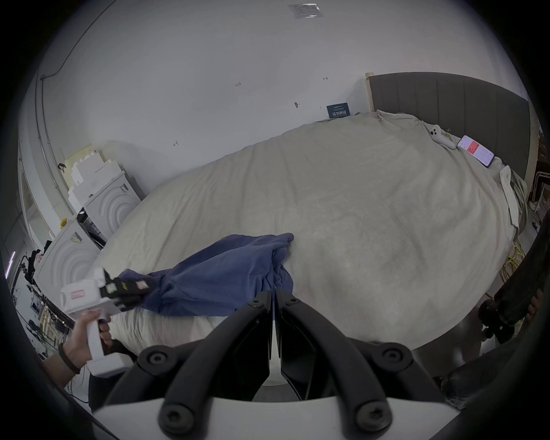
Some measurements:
Estimate depth: point (346, 280).
(A) 0.197 meters
(B) 0.295 meters
(C) 0.088 meters
(D) 0.132 meters
Answer: A
Which is the far one, point (316, 243) or point (367, 256)?
(A) point (316, 243)
(B) point (367, 256)
Answer: A
how far apart point (326, 248) and point (333, 100)
(A) 1.826 meters
(B) 1.220 meters
(C) 0.815 meters
Answer: B
I want to know how far point (218, 299) is from the camera.
(A) 0.040 meters
(B) 0.224 meters
(C) 0.126 meters
(D) 0.071 meters
Answer: B
How far back from the lens is point (372, 206)?
(A) 0.274 meters
(B) 0.186 meters
(C) 0.126 meters
Answer: A
Which one is more distant from the lens: point (333, 100) or point (326, 248)?
(A) point (326, 248)
(B) point (333, 100)
Answer: B
Roughly how far is point (218, 299) from point (367, 256) in the actual scene?
(A) 0.232 meters
(B) 0.125 meters
(C) 0.067 meters
(D) 0.036 meters
Answer: A
Estimate the true distance between point (372, 206) and point (346, 280).
(A) 0.041 meters
(B) 0.020 meters
(C) 0.159 meters
(D) 0.080 meters
Answer: C
